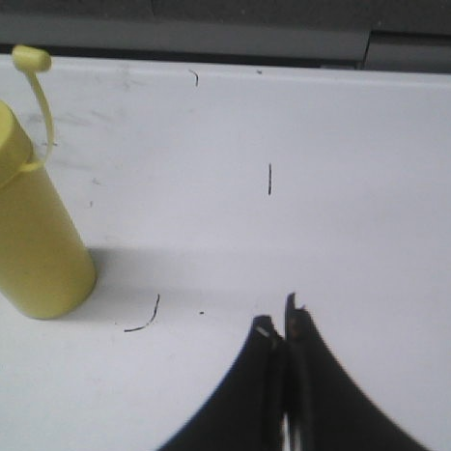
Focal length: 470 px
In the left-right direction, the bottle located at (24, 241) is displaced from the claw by 147 millimeters left.
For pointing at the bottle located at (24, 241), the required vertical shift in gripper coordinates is down.
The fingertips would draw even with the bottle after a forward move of 153 millimeters.
